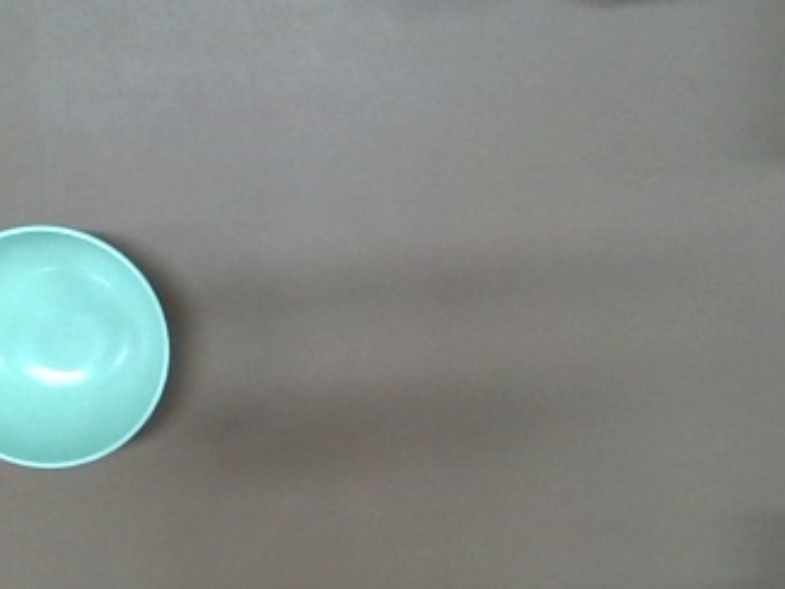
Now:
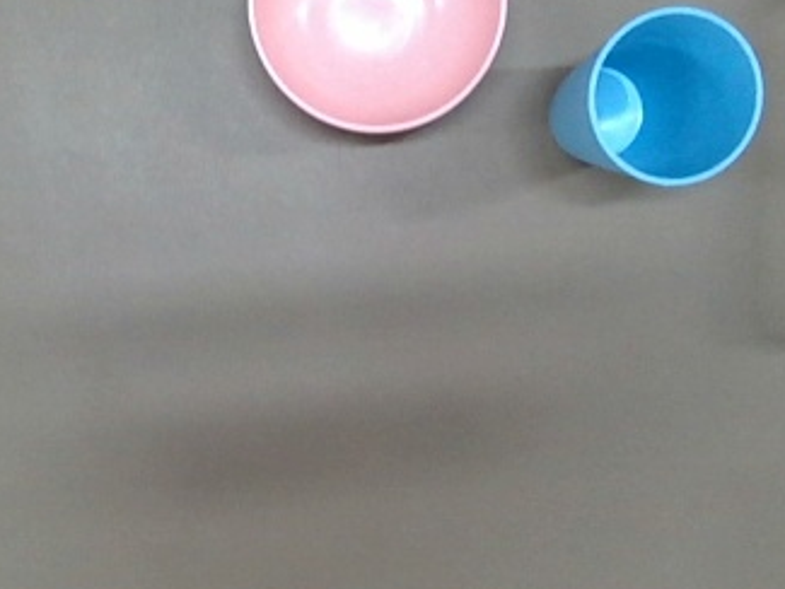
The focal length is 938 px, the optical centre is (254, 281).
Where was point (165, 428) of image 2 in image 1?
[153, 238]
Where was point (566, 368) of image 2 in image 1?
[572, 180]
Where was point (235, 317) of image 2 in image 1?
[226, 121]
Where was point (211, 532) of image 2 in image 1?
[199, 347]
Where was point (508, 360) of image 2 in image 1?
[511, 172]
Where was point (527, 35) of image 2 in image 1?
out of view
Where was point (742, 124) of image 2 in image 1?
out of view
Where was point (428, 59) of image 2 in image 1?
out of view
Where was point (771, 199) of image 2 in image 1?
out of view
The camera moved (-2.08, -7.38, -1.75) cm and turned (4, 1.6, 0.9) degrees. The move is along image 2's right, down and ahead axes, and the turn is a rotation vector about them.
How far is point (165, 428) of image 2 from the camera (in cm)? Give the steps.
Same point in image 1: (153, 238)
Lens distortion: small
Corrected for the turn = (153, 238) rotated by (-4, -1.6, -0.9) degrees = (126, 305)
Shift in y = 305 - 428 = -123 px
Pixels from centre = 305 - 281 = 24 px
Depth = (focal length × move down - pixels from centre × move ahead) / shift = (938 × (-7.38) - 24 × (-1.75)) / (-123) = (-6922.44 - (-42)) / (-123) = -6880.44 / (-123) = 55.9 cm
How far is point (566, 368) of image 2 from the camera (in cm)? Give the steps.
Same point in image 1: (572, 180)
Lens distortion: small
Corrected for the turn = (572, 180) rotated by (-4, -1.6, -0.9) degrees = (540, 242)
Shift in y = 242 - 368 = -126 px
Pixels from centre = 242 - 281 = -39 px
Depth = (focal length × move down - pixels from centre × move ahead) / shift = (938 × (-7.38) - (-39) × (-1.75)) / (-126) = (-6922.44 - 68.25) / (-126) = -6990.69 / (-126) = 55.5 cm
